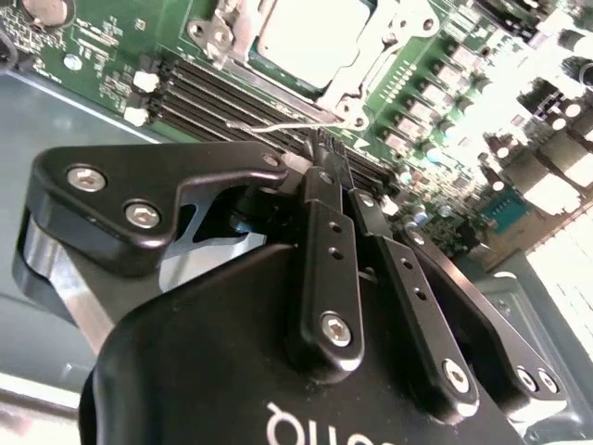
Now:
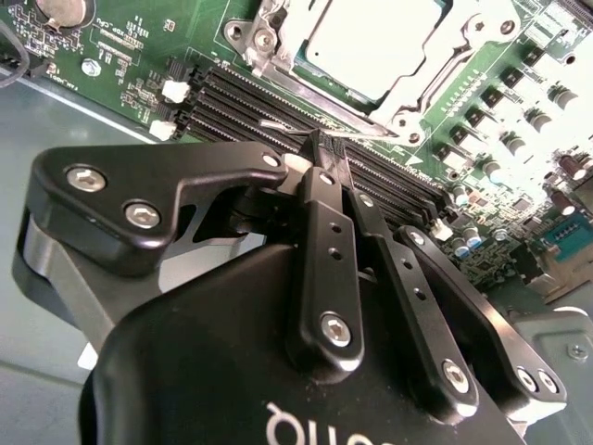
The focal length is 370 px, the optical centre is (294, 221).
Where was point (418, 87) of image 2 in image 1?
[357, 76]
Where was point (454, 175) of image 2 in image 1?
[398, 156]
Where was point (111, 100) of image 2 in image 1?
[91, 91]
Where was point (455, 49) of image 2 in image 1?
[385, 43]
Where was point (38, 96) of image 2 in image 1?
[25, 87]
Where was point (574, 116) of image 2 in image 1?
[494, 100]
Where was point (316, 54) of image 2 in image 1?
[266, 48]
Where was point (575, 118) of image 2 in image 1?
[495, 101]
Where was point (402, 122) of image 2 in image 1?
[346, 108]
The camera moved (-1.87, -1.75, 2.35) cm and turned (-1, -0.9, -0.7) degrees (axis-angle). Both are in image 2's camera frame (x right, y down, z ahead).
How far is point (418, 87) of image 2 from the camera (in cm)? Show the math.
Same point in image 1: (357, 76)
Lens distortion: small
With the camera's turn undone = (357, 76) rotated by (1, 0.9, 0.7) degrees = (365, 69)
Parallax in x = 365 − 418 = -53 px
Pixels from centre = 365 − 294 = 71 px
Depth = (focal length × move right − pixels from centre × move ahead) / parallax = (370 × (-1.87) − 71 × 2.35) / (-53) = (-691.9 − 166.85) / (-53) = -858.75 / (-53) = 16.2 cm
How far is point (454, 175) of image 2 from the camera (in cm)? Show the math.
Same point in image 1: (398, 156)
Lens distortion: small
With the camera's turn undone = (398, 156) rotated by (1, 0.9, 0.7) degrees = (405, 150)
Parallax in x = 405 − 454 = -49 px
Pixels from centre = 405 − 294 = 111 px
Depth = (focal length × move right − pixels from centre × move ahead) / parallax = (370 × (-1.87) − 111 × 2.35) / (-49) = (-691.9 − 260.85) / (-49) = -952.75 / (-49) = 19.4 cm
